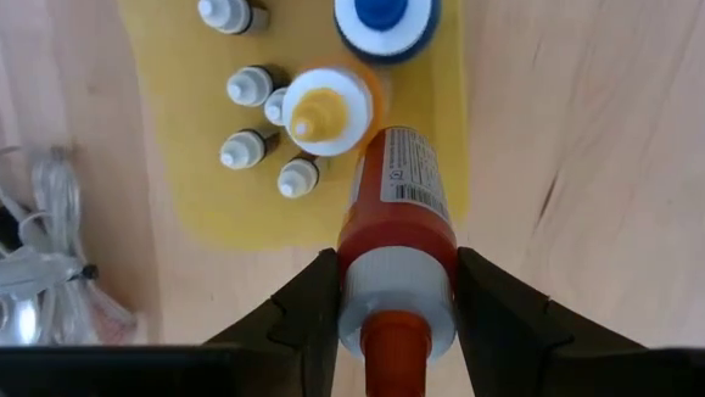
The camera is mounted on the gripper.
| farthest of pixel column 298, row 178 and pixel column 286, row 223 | Pixel column 286, row 223 |
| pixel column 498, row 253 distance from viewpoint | 23.1 centimeters |
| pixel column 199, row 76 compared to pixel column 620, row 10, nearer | Pixel column 620, row 10 |
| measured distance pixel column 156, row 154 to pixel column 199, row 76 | 5.7 centimeters |
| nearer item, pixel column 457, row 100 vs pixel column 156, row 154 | Pixel column 457, row 100 |
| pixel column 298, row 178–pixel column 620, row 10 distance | 17.2 centimeters |
